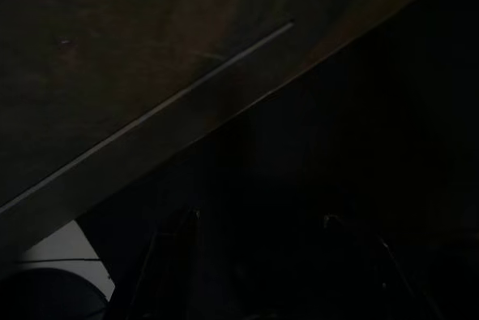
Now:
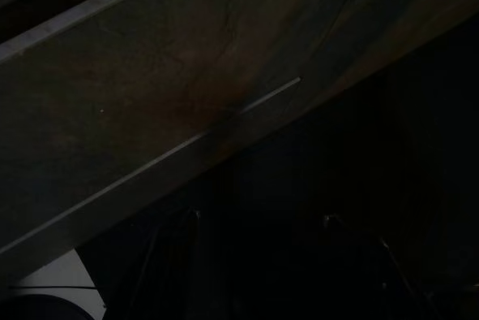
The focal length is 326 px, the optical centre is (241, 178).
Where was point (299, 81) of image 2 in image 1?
[291, 27]
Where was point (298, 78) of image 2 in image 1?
[290, 23]
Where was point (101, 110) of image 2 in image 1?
[64, 42]
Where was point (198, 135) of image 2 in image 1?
[186, 88]
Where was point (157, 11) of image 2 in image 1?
out of view
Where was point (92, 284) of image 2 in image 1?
[96, 256]
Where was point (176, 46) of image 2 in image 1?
out of view
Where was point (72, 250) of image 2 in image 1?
[72, 221]
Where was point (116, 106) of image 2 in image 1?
[80, 38]
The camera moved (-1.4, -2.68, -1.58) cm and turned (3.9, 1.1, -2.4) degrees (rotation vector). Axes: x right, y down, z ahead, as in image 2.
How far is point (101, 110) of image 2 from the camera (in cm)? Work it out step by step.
Match in image 1: (64, 42)
Lens distortion: small
Corrected for the turn = (64, 42) rotated by (-3.9, -1.1, 2.4) degrees = (66, 59)
Disparity in y = 59 − 110 = -51 px
Pixels from centre = 59 − 178 = -119 px
Depth = (focal length × move down − pixels from centre × move ahead) ÷ disparity = (326 × (-2.68) − (-119) × (-1.58)) ÷ (-51) = (-873.68 − 188.02) ÷ (-51) = -1061.7 ÷ (-51) = 20.8 cm
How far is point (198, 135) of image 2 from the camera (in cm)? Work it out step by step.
Match in image 1: (186, 88)
Lens distortion: small
Corrected for the turn = (186, 88) rotated by (-3.9, -1.1, 2.4) degrees = (184, 109)
Disparity in y = 109 − 135 = -26 px
Pixels from centre = 109 − 178 = -69 px
Depth = (focal length × move down − pixels from centre × move ahead) ÷ disparity = (326 × (-2.68) − (-69) × (-1.58)) ÷ (-26) = (-873.68 − 109.02) ÷ (-26) = -982.7 ÷ (-26) = 37.8 cm
